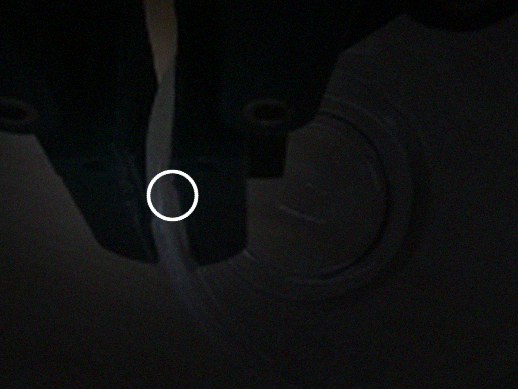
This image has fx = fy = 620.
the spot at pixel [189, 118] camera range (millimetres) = 80
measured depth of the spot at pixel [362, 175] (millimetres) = 170
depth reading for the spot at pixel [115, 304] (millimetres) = 207
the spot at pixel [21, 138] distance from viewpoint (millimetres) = 190
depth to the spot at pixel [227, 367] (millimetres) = 217
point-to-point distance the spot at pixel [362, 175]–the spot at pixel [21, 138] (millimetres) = 103
